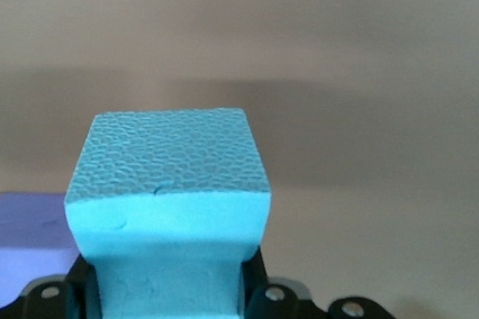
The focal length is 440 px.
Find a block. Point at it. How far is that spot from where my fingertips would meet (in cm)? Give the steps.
Where the fingertips would meet: pixel (176, 256), depth ≈ 16.4 cm
Block: pixel (169, 197), depth ≈ 12.2 cm
Ahead = object depth − fingertip depth = 12.2 − 16.4 = -4.2 cm
Right of the fingertips ≈ 0.1 cm
Down from the fingertips ≈ -3.2 cm
Straight-line distance = √(ahead² + right² + down²) = √((-4.2)² + 0.1² + (-3.2)²) = 5.3 cm
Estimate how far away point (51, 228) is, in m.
0.28
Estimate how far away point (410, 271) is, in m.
0.35
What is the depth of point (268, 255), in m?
0.34
